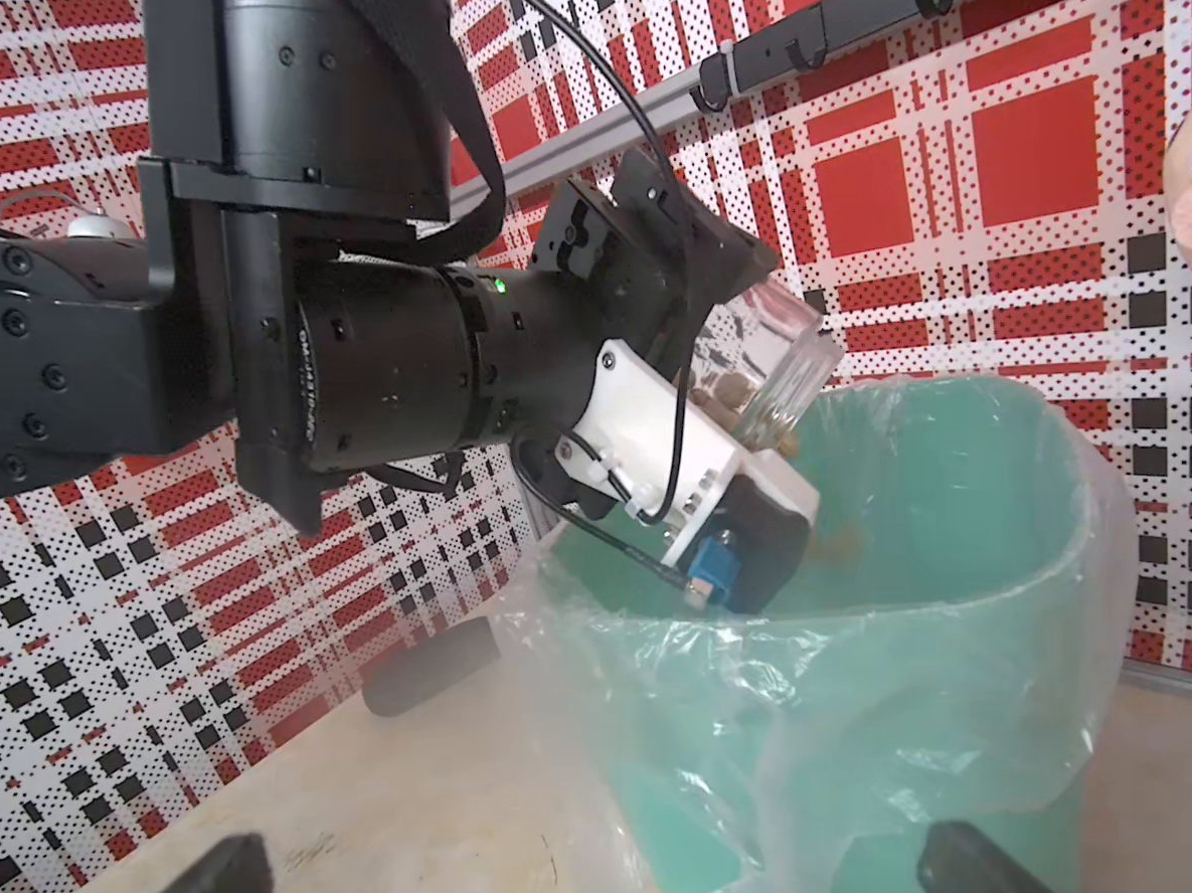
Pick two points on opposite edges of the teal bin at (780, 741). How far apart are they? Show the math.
True size ≈ 18.8 cm
Opposite edges: (504, 648), (1084, 762)
Apparent size = sqrt((1084 - 504)^2 + (762 - 648)^2) = 591 px
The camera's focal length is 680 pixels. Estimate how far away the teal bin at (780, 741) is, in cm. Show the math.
Depth = focal length * true size / apparent size = 680 * 18.8 / 591 = 21.6 cm
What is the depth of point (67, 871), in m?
0.673
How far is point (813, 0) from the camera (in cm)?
47.7
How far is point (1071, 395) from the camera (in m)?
0.486
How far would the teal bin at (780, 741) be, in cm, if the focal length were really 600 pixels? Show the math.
Depth = focal length * true size / apparent size = 600 * 18.8 / 591 = 19.1 cm
